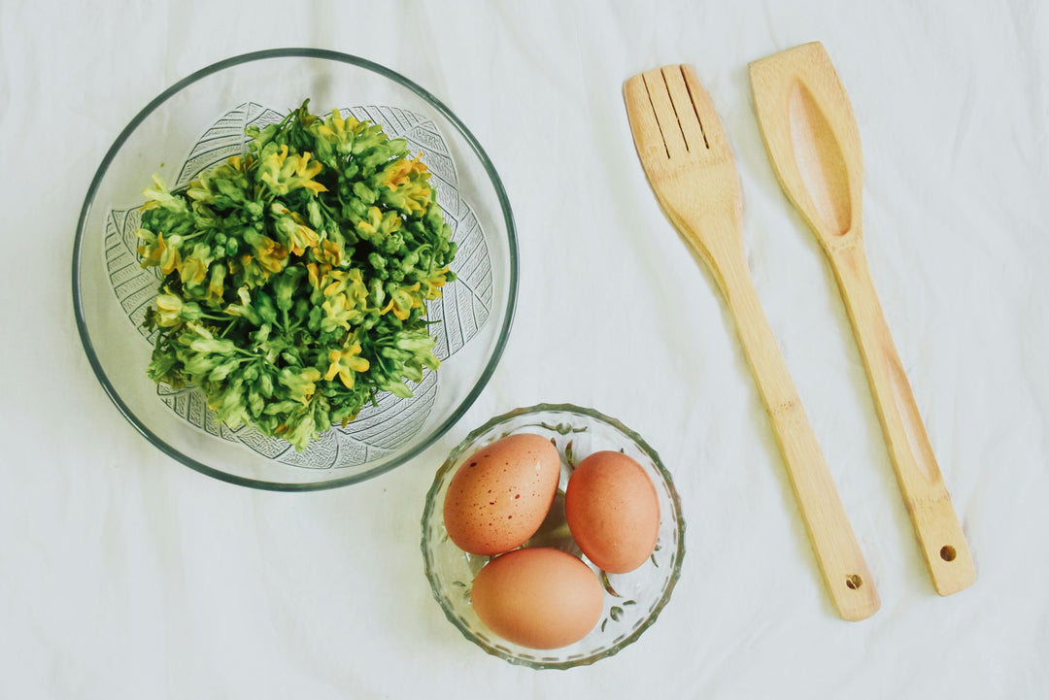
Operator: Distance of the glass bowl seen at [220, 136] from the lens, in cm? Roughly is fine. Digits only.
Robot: 57
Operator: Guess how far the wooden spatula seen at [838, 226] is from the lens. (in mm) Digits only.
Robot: 634
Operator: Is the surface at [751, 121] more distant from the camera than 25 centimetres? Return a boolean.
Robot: true
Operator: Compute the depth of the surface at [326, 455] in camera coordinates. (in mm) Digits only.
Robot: 567
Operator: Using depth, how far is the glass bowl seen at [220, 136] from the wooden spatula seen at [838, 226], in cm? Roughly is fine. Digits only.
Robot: 33
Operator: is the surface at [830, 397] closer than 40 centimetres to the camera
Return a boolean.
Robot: false
